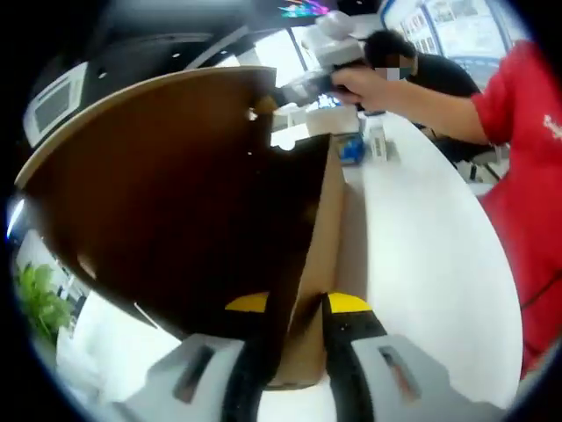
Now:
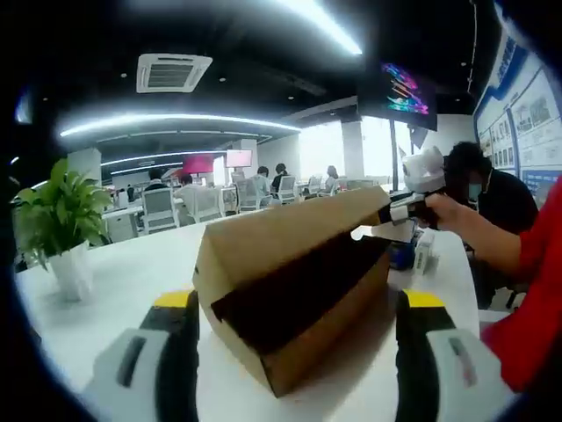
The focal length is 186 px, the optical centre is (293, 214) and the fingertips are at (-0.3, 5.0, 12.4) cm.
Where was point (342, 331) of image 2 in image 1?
[337, 260]
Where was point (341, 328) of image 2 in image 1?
[334, 257]
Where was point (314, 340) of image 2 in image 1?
[316, 291]
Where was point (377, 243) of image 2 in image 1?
[318, 142]
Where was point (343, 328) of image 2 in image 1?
[336, 256]
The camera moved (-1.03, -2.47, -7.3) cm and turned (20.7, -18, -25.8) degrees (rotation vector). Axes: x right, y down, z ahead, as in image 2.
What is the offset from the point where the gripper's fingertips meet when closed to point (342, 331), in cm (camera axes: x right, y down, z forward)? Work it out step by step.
Same point in image 1: (337, 260)
Lens distortion: too large to triangulate
Depth ≈ 21.1 cm
Right of the camera ≈ 6.8 cm
Down from the camera ≈ 16.1 cm
From the fingertips = (right, down, depth) - fingertips = (6.8, 16.1, 21.1) - (-0.3, 5.0, 12.4) = (7.1, 11.1, 8.7) cm
Is that point where the fingertips would close? no
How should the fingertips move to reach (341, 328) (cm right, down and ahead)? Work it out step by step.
Same point in image 1: (334, 257)
Lens distortion: too large to triangulate
Depth ≈ 20.4 cm
Right of the camera ≈ 6.3 cm
Down from the camera ≈ 14.9 cm
From the fingertips = (right, down, depth) - fingertips = (6.3, 14.9, 20.4) - (-0.3, 5.0, 12.4) = (6.6, 9.9, 8.0) cm
Is that point where the fingertips would close? no
